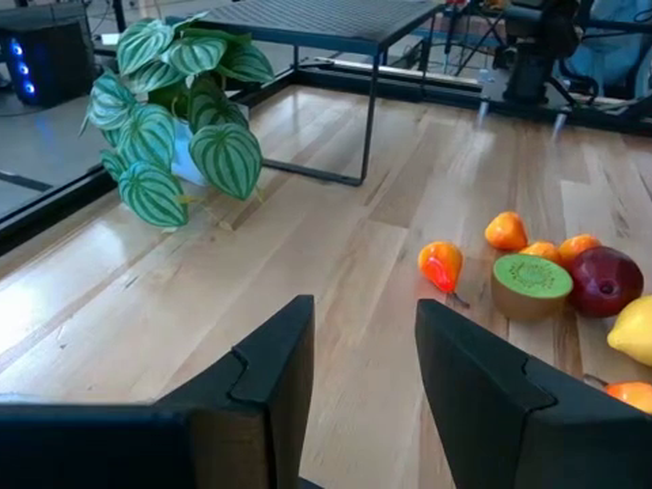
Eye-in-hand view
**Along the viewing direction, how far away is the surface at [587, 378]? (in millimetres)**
260 millimetres.

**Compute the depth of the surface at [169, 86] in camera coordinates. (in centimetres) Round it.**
37 centimetres.

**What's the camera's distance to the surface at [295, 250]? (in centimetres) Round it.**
35 centimetres.

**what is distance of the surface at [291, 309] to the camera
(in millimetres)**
98 millimetres.

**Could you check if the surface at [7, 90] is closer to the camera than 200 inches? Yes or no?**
Yes.

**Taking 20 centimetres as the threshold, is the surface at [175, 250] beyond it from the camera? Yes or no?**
Yes.

